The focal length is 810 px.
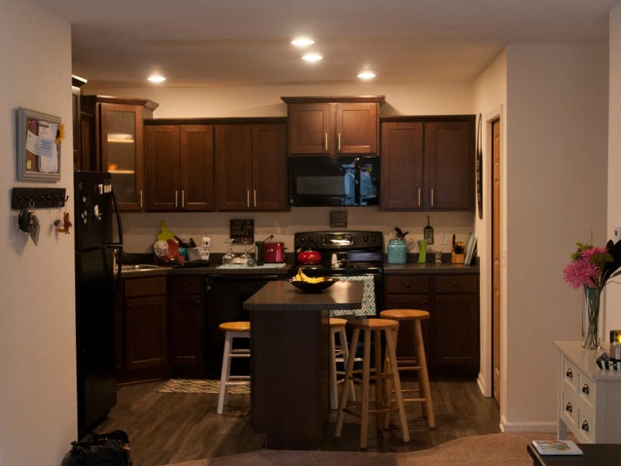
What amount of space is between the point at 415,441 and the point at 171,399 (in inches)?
80.3

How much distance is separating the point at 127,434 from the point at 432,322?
8.73 feet

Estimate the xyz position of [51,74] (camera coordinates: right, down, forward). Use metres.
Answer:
(-1.39, -0.85, 4.32)

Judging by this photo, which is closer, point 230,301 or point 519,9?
point 519,9

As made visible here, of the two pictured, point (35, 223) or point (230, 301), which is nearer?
point (35, 223)

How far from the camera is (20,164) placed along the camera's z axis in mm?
3858

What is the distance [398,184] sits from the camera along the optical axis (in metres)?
7.01

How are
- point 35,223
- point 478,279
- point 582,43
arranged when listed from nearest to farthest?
point 35,223, point 582,43, point 478,279

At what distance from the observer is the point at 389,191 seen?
276 inches

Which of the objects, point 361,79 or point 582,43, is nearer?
point 582,43

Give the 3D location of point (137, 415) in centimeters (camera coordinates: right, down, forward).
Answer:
(-123, 129, 571)

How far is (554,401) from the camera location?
5350mm

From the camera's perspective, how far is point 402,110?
725 cm

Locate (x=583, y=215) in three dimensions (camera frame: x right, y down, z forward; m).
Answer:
(1.78, -0.11, 5.27)

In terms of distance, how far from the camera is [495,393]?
614 centimetres

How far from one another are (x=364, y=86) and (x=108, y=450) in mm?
4098

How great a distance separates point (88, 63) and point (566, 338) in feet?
12.8

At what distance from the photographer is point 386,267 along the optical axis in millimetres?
6762

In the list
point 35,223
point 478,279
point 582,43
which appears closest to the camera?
point 35,223

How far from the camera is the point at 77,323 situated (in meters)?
5.03

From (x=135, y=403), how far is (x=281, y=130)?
262cm

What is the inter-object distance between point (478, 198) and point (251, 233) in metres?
2.08

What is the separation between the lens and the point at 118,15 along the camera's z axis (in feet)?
14.3
